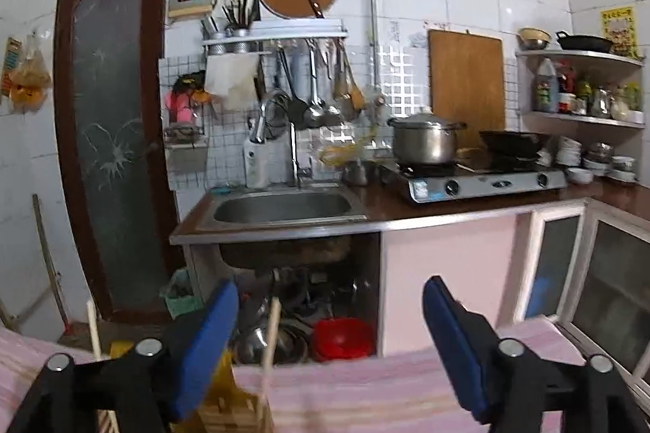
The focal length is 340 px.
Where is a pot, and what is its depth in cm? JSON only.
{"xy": [425, 139], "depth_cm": 109.1}
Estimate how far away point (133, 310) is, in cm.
154.7
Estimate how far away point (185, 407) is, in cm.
6.5
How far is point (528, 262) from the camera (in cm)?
108.1
